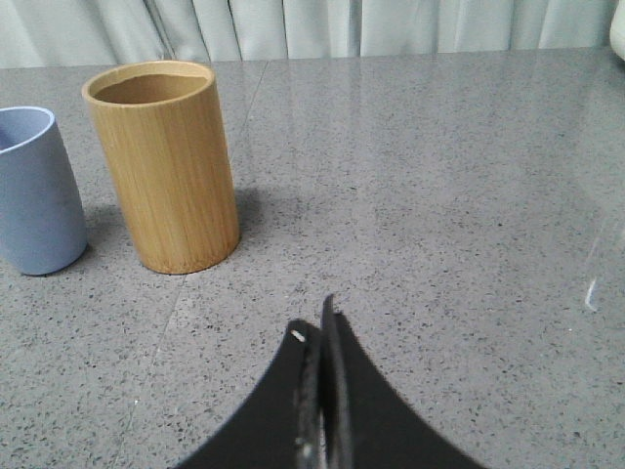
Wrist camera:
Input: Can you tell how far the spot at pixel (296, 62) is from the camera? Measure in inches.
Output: 28.1
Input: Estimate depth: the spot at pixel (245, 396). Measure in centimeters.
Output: 26.8
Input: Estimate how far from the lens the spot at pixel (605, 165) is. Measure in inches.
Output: 17.3
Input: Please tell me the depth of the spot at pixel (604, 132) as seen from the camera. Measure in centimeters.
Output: 49.0
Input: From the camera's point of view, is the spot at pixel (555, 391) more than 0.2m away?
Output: yes
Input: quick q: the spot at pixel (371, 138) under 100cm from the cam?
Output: yes
